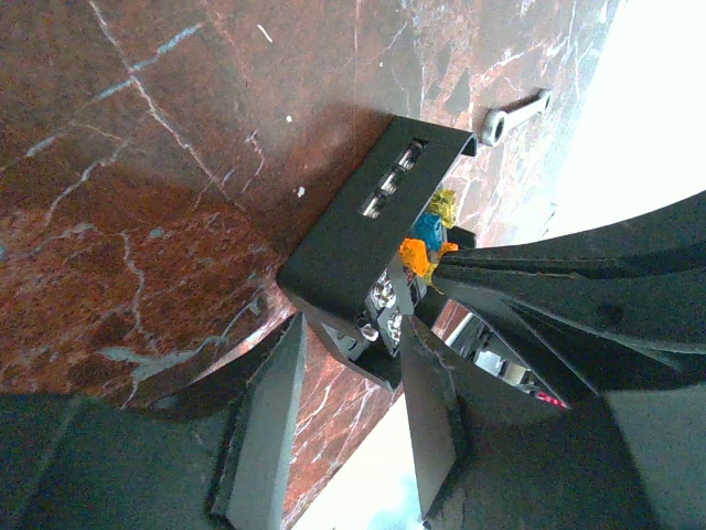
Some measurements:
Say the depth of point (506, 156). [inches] 13.1 in.
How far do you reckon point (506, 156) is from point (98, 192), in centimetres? 30.8 cm.
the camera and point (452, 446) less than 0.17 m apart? Yes.
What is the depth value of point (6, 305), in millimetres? 79 mm.
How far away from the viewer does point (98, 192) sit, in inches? 3.4 in.
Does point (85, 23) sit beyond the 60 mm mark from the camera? Yes.
